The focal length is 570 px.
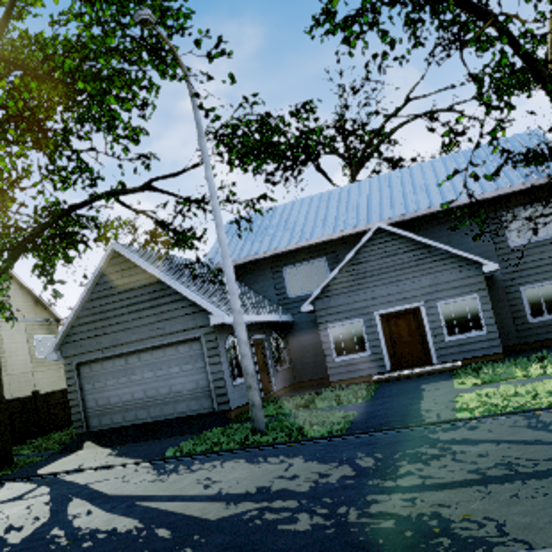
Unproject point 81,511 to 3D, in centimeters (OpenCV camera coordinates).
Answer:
(-333, 402, 915)

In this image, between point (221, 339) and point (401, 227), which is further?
point (401, 227)

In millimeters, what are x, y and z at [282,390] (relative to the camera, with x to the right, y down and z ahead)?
(144, 4762, 23197)

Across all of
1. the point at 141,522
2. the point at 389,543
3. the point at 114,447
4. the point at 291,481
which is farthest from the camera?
the point at 114,447

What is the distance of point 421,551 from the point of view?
209 inches

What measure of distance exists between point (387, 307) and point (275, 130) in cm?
769

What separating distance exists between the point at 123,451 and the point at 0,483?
3357 millimetres

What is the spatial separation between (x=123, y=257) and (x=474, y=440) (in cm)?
1319

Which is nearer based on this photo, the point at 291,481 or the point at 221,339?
the point at 291,481

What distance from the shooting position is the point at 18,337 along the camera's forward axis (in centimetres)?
3132

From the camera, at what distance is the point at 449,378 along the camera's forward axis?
1766cm

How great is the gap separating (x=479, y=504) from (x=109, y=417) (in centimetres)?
1517

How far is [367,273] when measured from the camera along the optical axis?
21797 mm

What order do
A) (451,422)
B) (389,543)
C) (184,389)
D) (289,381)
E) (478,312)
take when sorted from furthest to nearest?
(289,381), (478,312), (184,389), (451,422), (389,543)

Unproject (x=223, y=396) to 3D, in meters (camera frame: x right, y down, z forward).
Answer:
(-1.73, 3.85, 17.72)

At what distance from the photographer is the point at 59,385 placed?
33.7m

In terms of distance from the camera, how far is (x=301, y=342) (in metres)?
25.3

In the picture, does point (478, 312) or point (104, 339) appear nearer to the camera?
point (104, 339)

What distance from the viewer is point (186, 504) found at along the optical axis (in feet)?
27.7

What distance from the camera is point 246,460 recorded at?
37.1ft

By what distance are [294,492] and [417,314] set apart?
14082mm

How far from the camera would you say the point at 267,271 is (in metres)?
26.0

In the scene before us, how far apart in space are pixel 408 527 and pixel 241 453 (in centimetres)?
693
